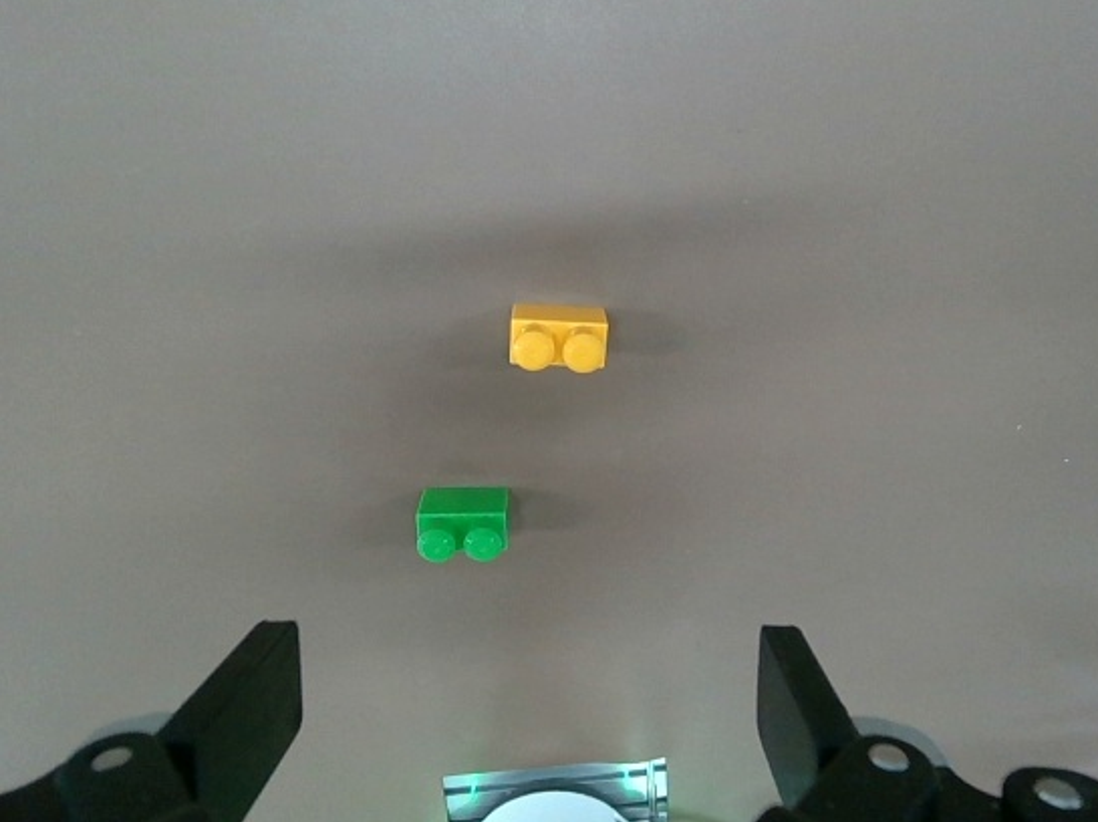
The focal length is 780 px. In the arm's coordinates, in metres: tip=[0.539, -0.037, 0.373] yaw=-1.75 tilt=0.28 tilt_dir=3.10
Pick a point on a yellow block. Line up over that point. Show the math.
Yellow block: at (546, 335)
Going straight down, the gripper lands at: (542, 237)
Error right in the picture: about 0.001 m
Error up in the picture: about -0.050 m
Picture right, in the arm's axes = (cos(yaw), sin(yaw)) = (cos(-1.75), sin(-1.75)) = (-0.178, -0.984)
Picture up, in the arm's axes = (-sin(yaw), cos(yaw)) = (0.984, -0.178)
Move = error right * picture right + error up * picture up = 0.001 * (-0.178, -0.984) + (-0.050) * (0.984, -0.178) = (-0.049, 0.008) m
Target = tip + move = (0.539, -0.037) + (-0.049, 0.008) = (0.490, -0.029) m
Length of the move = sqrt((-0.049)^2 + 0.008^2) = 0.050 m
Already lined up (within 0.02 m)? 0.050 >= 0.02, so no
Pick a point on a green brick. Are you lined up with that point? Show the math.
Green brick: at (458, 520)
Going straight down, the gripper lands at: (542, 237)
Error right in the picture: about -0.065 m
Error up in the picture: about -0.189 m
Picture right, in the arm's axes = (cos(yaw), sin(yaw)) = (cos(-1.75), sin(-1.75)) = (-0.178, -0.984)
Picture up, in the arm's axes = (-sin(yaw), cos(yaw)) = (0.984, -0.178)
Move = error right * picture right + error up * picture up = -0.065 * (-0.178, -0.984) + (-0.189) * (0.984, -0.178) = (-0.174, 0.098) m
Target = tip + move = (0.539, -0.037) + (-0.174, 0.098) = (0.365, 0.061) m
Length of the move = sqrt((-0.174)^2 + 0.098^2) = 0.200 m
Lined up (within 0.02 m)? 0.200 >= 0.02, so no
